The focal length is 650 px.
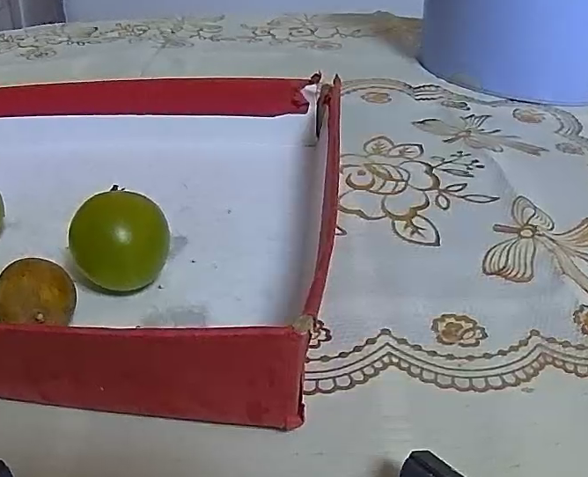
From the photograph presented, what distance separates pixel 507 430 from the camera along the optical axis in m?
0.176

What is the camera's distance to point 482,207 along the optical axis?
0.288m

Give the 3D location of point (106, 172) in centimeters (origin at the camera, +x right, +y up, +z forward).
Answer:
(-8.8, 3.2, 30.4)

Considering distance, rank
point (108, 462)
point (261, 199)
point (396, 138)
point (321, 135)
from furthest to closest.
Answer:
point (396, 138) > point (321, 135) > point (261, 199) > point (108, 462)

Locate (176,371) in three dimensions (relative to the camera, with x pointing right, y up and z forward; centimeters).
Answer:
(-3.0, -3.4, 16.2)

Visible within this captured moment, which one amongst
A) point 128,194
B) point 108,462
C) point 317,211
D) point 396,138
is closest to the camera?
point 108,462

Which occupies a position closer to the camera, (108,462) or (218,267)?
(108,462)

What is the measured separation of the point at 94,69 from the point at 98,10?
91.6cm

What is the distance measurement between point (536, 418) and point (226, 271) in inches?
4.70

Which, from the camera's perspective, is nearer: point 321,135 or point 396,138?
point 321,135

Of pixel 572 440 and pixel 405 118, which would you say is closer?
pixel 572 440

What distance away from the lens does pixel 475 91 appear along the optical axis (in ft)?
1.471

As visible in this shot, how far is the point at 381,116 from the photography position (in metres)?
0.385

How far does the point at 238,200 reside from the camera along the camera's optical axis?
0.282 metres

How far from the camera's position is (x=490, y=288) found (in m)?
0.236

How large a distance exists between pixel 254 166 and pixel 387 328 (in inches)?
4.81

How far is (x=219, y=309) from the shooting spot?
21.8 cm

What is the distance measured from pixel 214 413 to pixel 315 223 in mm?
100

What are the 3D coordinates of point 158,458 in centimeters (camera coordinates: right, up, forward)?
(-3.5, -5.8, 16.3)

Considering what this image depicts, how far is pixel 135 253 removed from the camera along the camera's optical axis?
8.40 inches

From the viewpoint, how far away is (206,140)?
12.85 inches

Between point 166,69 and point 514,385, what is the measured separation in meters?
0.356

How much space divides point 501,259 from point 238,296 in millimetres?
106
